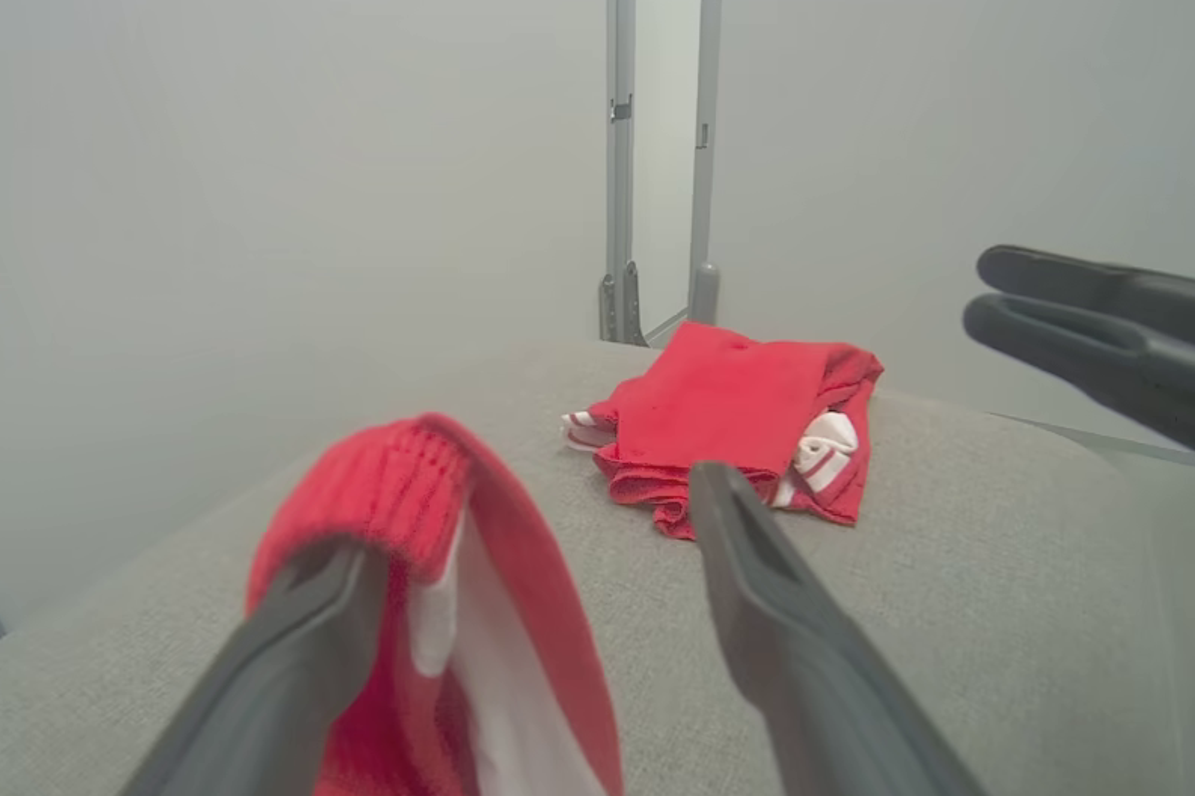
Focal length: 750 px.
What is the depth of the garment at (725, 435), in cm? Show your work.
Actual size ≈ 16.7 cm
Opposite edges: (573, 413), (869, 456)
Size in pixels = √((869 − 573)² + (456 − 413)²) = 299 px
Distance from the camera = focal length × actual size / size in pixels = 750 × 16.7 / 299 = 41.9 cm
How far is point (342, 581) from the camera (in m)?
0.081
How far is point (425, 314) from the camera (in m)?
0.938
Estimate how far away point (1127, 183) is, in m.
0.889
